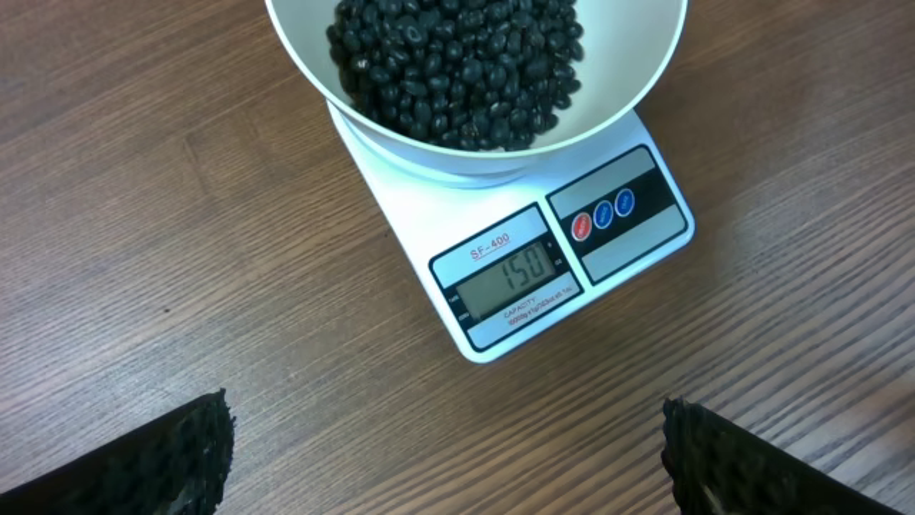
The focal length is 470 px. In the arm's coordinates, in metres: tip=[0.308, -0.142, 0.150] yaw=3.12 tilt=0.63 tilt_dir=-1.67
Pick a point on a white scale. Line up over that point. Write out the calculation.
White scale: at (522, 245)
Spot straight below the gripper: (440, 369)
Gap right in the image ≈ 0.042 m
Gap up in the image ≈ 0.066 m
Image right, in the arm's axes = (cos(yaw), sin(yaw)) = (cos(3.12), sin(3.12)) = (-1.000, 0.022)
Image up, in the arm's axes = (-sin(yaw), cos(yaw)) = (-0.022, -1.000)
Move = gap right × image right + gap up × image up = 0.042 × (-1.000, 0.022) + 0.066 × (-0.022, -1.000) = (-0.043, -0.065) m
Goal = tip + move = (0.308, -0.142) + (-0.043, -0.065) = (0.265, -0.207) m
Length of the move = √((-0.043)² + (-0.065)²) = 0.078 m
Lined up before the move (within 0.02 m)? 0.078 ≥ 0.02, so no
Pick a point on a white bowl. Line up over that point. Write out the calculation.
White bowl: at (634, 27)
Spot straight below the gripper: (440, 369)
Gap right in the image ≈ 0.085 m
Gap up in the image ≈ 0.157 m
Image right, in the arm's axes = (cos(yaw), sin(yaw)) = (cos(3.12), sin(3.12)) = (-1.000, 0.022)
Image up, in the arm's axes = (-sin(yaw), cos(yaw)) = (-0.022, -1.000)
Move = gap right × image right + gap up × image up = 0.085 × (-1.000, 0.022) + 0.157 × (-0.022, -1.000) = (-0.088, -0.155) m
Goal = tip + move = (0.308, -0.142) + (-0.088, -0.155) = (0.220, -0.297) m
Length of the move = √((-0.088)² + (-0.155)²) = 0.178 m
Lined up before the move (within 0.02 m)? 0.178 ≥ 0.02, so no
